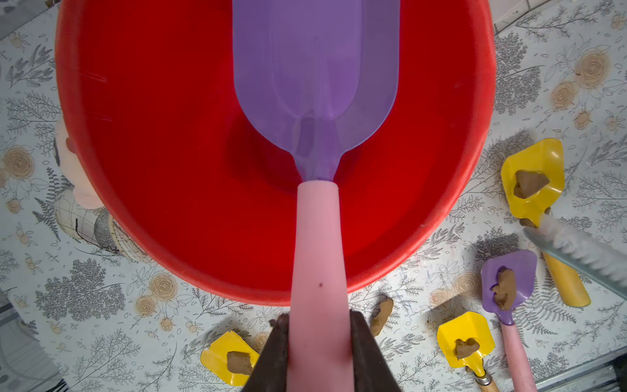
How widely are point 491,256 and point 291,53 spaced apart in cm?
35.7

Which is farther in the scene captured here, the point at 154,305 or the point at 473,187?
the point at 154,305

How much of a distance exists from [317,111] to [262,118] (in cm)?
2.6

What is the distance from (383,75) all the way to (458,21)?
56 millimetres

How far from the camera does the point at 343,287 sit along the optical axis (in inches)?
3.11

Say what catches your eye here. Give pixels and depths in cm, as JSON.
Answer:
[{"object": "purple hand trowel", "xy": [315, 78], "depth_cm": 10.4}, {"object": "red bucket", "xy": [152, 152], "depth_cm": 13.9}]

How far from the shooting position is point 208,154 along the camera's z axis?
0.574 feet

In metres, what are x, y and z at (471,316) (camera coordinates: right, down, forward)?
(0.209, 0.152, 0.300)

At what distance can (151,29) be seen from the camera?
0.413ft

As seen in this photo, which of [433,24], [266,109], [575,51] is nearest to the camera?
[266,109]

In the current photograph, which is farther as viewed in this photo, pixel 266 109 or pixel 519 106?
pixel 519 106

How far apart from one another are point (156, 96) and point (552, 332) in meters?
0.545

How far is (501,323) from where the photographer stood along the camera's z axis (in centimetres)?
31.4

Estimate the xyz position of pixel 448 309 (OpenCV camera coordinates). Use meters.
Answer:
(0.190, 0.153, 0.320)

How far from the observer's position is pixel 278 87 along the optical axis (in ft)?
0.338

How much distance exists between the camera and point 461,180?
11.8 cm

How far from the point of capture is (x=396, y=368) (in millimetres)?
333

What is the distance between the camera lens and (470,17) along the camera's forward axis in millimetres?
109
